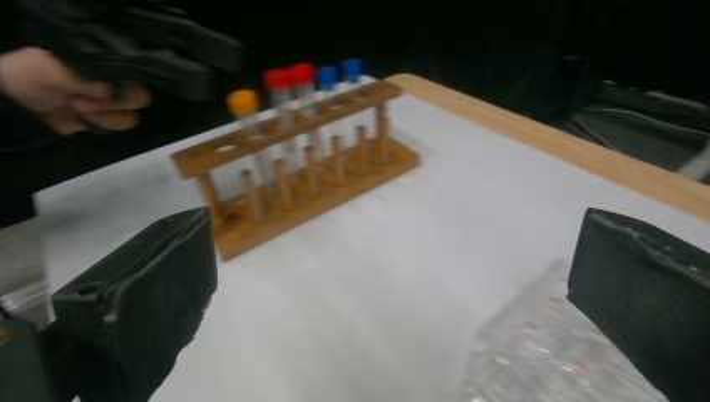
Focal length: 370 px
> Kindly provide the distance between pixel (481,116) and pixel (86,19). In metres, please.
0.481 meters
> Length of the straight line joining pixel (692,347) and pixel (596,24) in metres?
1.667 meters
> Going by depth from the camera, is pixel (692,347) the nearer one relative to pixel (86,19)? Yes or no?
Yes
> Which is the far one, pixel (682,302) or pixel (596,24)?
Pixel (596,24)
